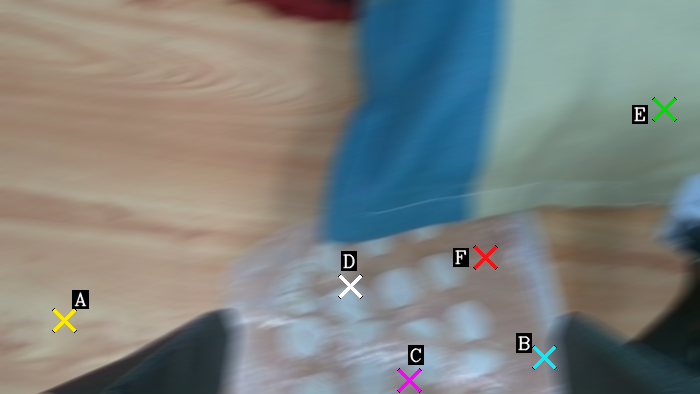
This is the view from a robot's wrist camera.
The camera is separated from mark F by 45.6 cm.
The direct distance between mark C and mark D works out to 8.3 cm.
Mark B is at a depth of 44.3 cm.
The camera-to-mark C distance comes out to 42.3 cm.
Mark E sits 36.5 cm from the camera.
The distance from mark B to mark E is 20.7 cm.
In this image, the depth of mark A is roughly 40.1 cm.
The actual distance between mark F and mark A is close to 30.8 cm.
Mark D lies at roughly 43.5 cm from the camera.
